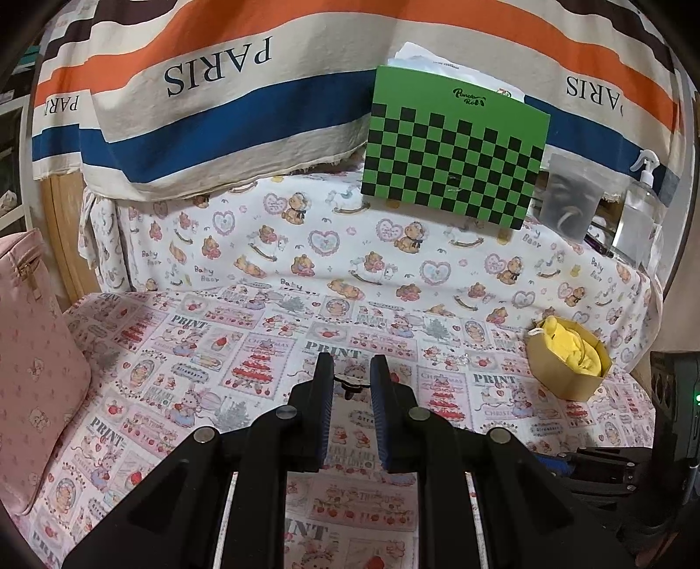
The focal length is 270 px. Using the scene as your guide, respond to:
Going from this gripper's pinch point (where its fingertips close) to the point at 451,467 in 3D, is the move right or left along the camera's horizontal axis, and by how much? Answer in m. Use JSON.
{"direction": "right", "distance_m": 0.026}

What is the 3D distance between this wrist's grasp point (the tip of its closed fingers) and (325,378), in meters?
0.03

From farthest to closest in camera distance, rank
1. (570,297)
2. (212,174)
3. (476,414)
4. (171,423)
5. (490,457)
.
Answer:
(570,297)
(212,174)
(476,414)
(171,423)
(490,457)

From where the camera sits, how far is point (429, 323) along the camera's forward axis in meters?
0.32

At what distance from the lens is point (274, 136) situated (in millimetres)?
247

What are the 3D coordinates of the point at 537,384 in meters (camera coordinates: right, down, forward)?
(0.217, 0.106, 0.241)

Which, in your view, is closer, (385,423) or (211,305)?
(385,423)

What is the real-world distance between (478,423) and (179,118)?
430 millimetres

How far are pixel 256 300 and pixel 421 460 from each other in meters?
0.29

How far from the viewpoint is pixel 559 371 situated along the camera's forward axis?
0.22 meters

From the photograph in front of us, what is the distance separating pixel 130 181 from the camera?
0.25 metres

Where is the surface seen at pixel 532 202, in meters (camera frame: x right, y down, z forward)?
(0.286, -0.139, 0.329)

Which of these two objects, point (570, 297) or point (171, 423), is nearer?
point (171, 423)

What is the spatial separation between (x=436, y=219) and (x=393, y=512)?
27.1 cm

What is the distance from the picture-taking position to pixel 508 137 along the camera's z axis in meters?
0.19

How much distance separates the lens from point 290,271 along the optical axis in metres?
0.33

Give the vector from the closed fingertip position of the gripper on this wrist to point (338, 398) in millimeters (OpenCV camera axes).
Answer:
(-8, 54, 81)

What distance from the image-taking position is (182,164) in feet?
0.79

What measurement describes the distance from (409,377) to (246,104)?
1.058ft

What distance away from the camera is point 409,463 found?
0.07 m

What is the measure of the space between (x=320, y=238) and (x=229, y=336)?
148 millimetres

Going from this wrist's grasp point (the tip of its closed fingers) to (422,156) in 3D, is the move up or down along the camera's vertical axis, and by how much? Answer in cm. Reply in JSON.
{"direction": "up", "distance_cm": 15.9}

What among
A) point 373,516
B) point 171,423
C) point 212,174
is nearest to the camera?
point 373,516

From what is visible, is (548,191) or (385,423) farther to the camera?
(548,191)

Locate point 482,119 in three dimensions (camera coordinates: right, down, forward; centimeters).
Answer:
(12.2, -15.6, 18.4)

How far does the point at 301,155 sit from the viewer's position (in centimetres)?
27.6

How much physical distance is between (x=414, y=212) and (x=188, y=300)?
294mm
